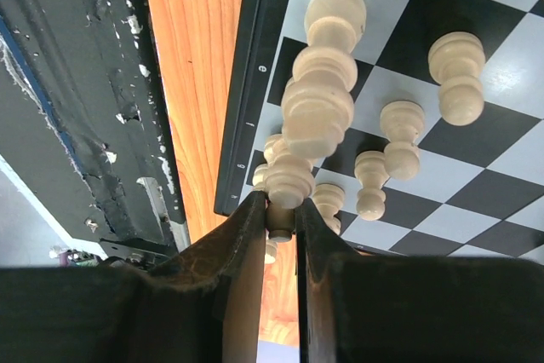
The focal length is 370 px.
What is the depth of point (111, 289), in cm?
3.3
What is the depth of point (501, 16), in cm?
10.2
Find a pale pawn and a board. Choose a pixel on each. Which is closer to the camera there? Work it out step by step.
Pale pawn: pixel (403, 113), depth ~ 12.8 cm
Board: pixel (502, 198), depth ~ 16.7 cm
Compare the depths: 12.8 < 16.7
Answer: pale pawn
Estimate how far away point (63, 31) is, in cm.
15.5
